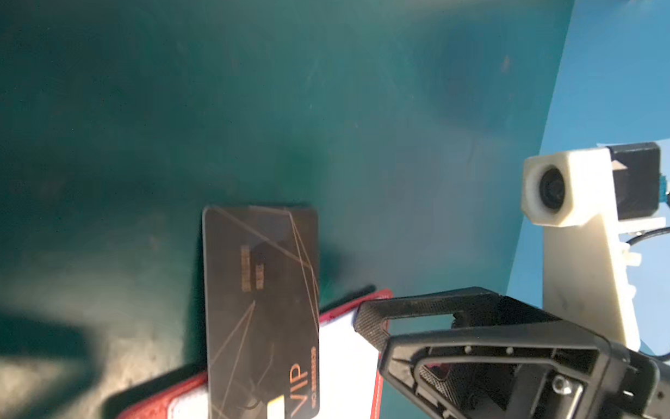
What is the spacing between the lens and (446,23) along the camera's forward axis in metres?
0.223

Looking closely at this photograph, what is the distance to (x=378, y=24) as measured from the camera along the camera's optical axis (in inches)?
6.61

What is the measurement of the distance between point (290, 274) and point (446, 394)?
84 millimetres

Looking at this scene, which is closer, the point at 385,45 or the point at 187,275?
the point at 187,275

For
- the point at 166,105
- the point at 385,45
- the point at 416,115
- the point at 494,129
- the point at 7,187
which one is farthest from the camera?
the point at 494,129

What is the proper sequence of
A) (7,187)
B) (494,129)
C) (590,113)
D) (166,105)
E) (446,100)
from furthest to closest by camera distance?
1. (590,113)
2. (494,129)
3. (446,100)
4. (166,105)
5. (7,187)

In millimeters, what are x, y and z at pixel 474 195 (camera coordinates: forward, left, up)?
(338, -130, 11)

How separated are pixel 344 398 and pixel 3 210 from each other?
0.570 ft

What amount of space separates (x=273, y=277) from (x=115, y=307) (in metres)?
0.053

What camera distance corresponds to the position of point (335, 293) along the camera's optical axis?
0.181 metres

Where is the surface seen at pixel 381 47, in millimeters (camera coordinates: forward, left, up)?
(173, -22, 70)

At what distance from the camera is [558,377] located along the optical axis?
135 millimetres

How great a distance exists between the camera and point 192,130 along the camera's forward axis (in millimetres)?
106

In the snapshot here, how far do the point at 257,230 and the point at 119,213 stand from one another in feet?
0.148

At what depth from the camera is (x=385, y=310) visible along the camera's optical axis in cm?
18.2

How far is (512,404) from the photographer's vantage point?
0.138 metres

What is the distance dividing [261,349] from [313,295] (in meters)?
0.031

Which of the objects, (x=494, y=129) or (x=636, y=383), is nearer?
(x=636, y=383)

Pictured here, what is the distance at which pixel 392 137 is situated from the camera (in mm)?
196

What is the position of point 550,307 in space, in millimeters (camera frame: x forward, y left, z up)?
(179, -108, -46)

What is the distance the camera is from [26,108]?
76 millimetres

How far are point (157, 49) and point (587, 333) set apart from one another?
173 mm

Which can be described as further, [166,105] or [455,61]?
[455,61]
